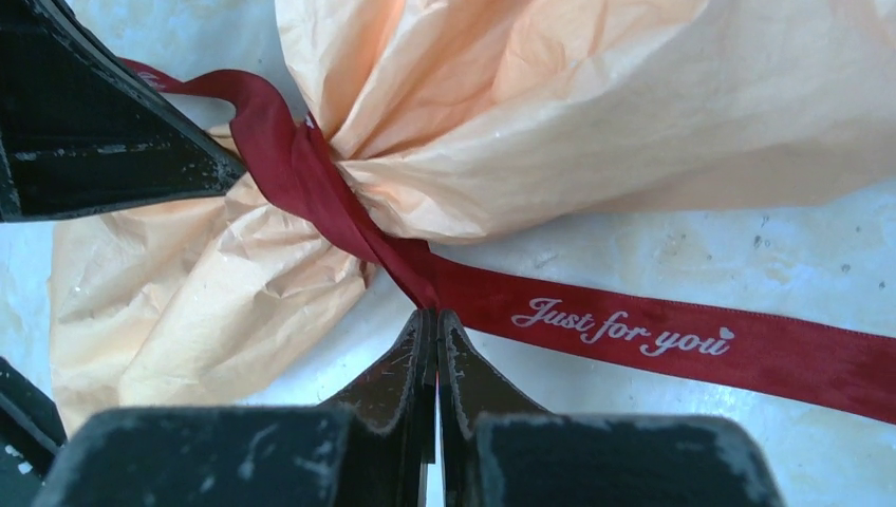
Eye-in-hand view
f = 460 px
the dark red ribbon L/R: right
